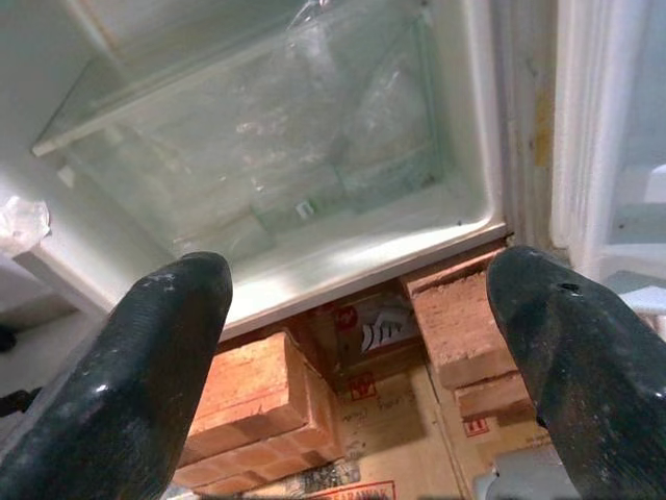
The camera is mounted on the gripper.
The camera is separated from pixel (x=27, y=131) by 400 millimeters.
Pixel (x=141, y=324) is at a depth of 64 millimeters.
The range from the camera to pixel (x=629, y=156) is 217 millimeters.
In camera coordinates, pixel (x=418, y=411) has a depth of 565 millimeters.
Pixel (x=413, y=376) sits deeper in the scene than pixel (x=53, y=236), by 219 millimeters.
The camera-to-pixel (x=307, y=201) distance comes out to 502 millimeters.
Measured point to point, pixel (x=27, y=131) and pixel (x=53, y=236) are 108 millimeters apart.
